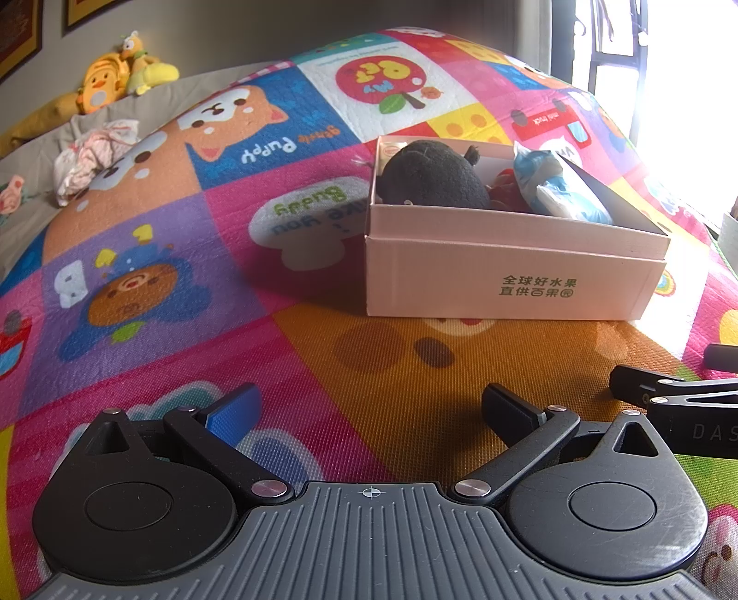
The blue-and-white pouch at 562,189 sits 18.4 centimeters from the camera.
From where the picture was taken, the black plush toy at 433,175 is about 19.9 centimeters away.
The distance separating the point at 372,375 and the point at 530,294 is roughly 10.2 centimeters.
The segment joining the pink cardboard box at 507,276 and the point at 178,207 has a length of 29.9 centimeters.
The straight-line distance between the black plush toy at 433,175 and the point at 222,312 is 15.9 centimeters.
The photo places the pink cardboard box at 507,276 at a depth of 17.9 centimeters.
Comparing the point at 288,411 with the point at 448,169, the nearer to the camera is the point at 288,411.
The distance from the camera to the point at 372,375 is 16.9 centimeters.
